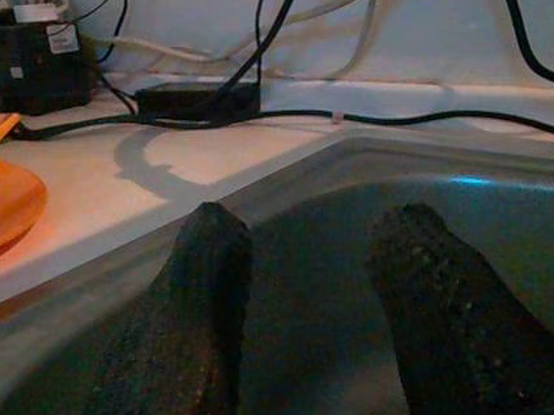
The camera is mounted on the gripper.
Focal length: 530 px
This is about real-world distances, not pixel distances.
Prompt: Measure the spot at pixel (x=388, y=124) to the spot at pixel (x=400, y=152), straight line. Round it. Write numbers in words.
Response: seven centimetres

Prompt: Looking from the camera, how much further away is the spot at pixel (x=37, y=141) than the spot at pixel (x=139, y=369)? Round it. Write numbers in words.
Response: forty-four centimetres

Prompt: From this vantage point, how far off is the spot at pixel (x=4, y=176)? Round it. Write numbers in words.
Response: thirty-six centimetres

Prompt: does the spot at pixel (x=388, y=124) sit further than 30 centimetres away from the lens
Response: yes

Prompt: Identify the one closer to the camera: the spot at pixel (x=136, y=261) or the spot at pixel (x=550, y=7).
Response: the spot at pixel (x=136, y=261)

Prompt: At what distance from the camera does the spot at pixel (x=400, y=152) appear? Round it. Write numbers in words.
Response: thirty-eight centimetres

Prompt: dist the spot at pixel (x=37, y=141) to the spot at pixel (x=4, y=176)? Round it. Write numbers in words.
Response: sixteen centimetres

